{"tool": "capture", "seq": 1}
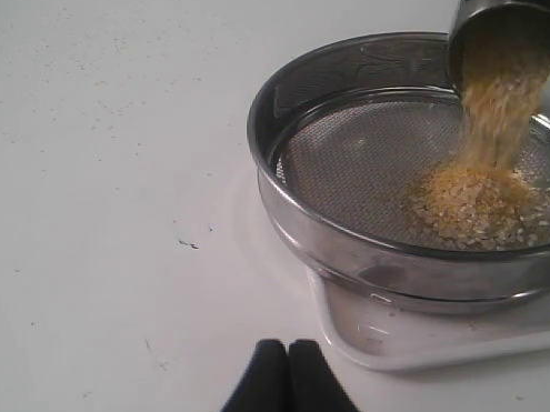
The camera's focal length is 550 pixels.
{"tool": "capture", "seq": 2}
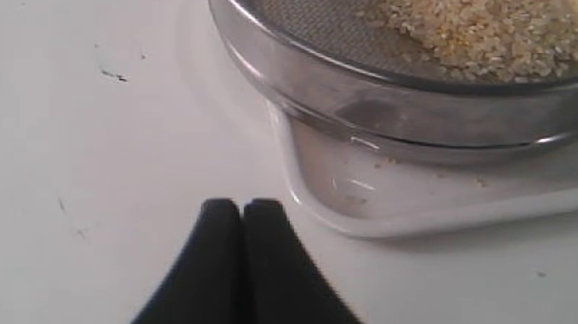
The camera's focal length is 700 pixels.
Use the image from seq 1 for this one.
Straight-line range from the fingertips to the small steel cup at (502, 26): 21.2 cm.
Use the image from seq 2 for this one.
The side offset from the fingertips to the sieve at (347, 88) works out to 4.0 cm to the right.
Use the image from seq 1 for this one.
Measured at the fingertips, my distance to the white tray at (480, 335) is 17.7 cm.
